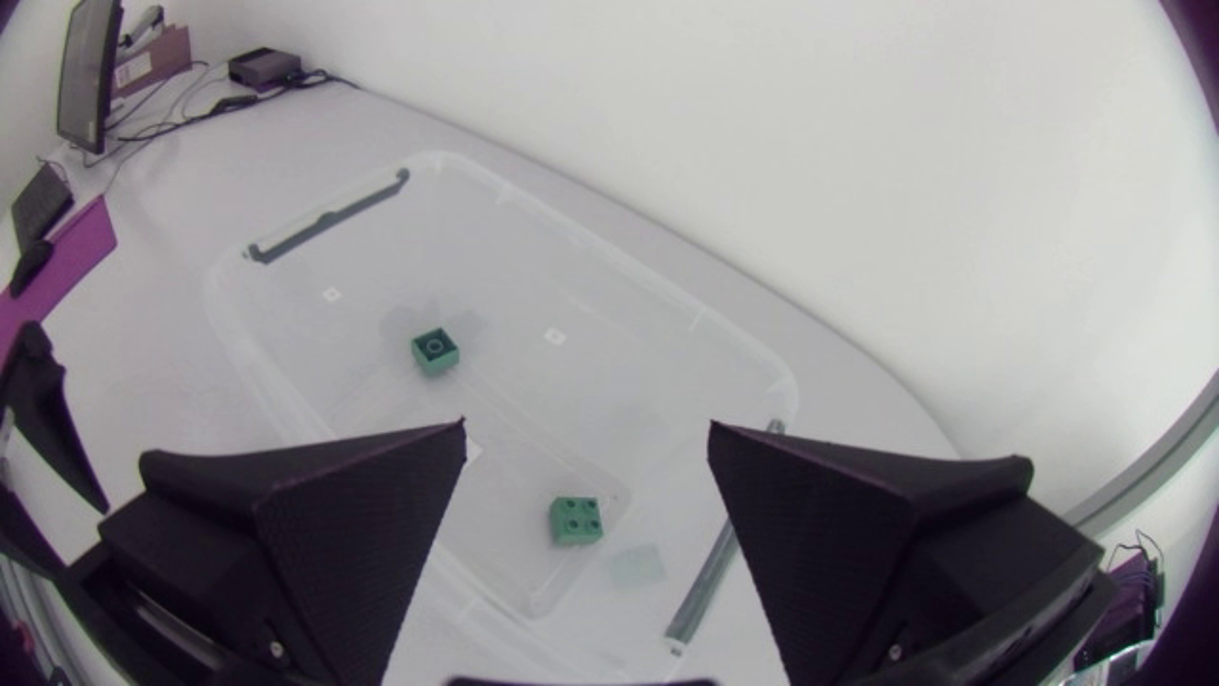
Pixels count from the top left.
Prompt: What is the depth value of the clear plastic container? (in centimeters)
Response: I'd estimate 29.0 cm.

